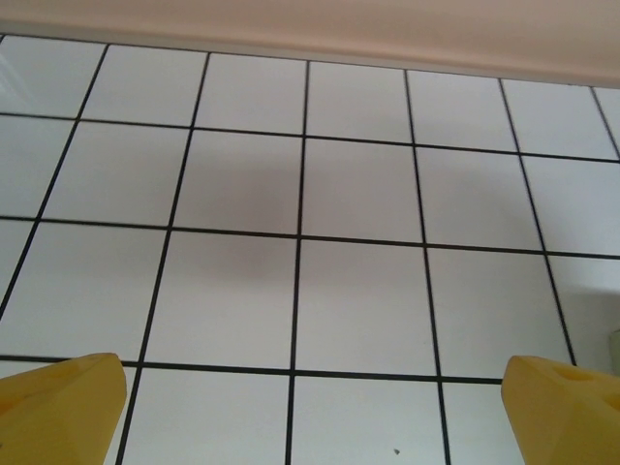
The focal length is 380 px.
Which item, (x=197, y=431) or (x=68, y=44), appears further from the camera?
(x=68, y=44)

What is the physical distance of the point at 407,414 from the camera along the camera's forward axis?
0.25 metres

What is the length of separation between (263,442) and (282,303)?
0.09 m

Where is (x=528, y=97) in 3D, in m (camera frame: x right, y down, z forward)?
(0.225, -0.140, 0.387)

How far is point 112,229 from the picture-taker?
0.953 ft

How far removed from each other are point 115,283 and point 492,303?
27.7cm

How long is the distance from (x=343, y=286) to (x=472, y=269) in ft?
0.34

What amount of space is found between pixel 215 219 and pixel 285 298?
0.08 metres

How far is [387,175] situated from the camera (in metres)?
0.33

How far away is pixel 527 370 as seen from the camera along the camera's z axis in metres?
0.09

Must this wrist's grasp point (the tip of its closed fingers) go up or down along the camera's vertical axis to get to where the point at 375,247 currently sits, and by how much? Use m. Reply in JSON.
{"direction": "up", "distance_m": 0.024}

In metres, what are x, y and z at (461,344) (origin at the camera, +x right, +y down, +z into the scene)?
(0.109, 0.078, 0.271)

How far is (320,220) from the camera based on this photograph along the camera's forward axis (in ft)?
1.01

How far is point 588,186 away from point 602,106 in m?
0.11

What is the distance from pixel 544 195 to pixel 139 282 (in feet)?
1.12

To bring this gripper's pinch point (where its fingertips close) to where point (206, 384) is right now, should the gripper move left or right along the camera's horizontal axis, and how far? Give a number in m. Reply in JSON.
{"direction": "left", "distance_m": 0.067}

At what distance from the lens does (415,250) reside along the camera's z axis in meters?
0.30

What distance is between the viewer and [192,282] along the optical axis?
0.908ft

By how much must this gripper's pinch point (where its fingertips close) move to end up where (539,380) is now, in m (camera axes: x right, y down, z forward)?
(0.048, -0.003, -0.013)

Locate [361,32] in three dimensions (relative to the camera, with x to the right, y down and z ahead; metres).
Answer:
(0.055, -0.209, 0.394)

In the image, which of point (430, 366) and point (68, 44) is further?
point (68, 44)

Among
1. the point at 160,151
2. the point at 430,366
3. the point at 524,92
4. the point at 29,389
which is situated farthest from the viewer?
the point at 524,92

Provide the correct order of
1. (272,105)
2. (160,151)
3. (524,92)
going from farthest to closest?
(524,92), (272,105), (160,151)

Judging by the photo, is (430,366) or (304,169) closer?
(430,366)

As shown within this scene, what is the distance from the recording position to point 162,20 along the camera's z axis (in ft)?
1.29

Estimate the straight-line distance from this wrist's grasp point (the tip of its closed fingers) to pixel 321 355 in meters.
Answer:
0.17

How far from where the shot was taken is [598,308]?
29.0 cm
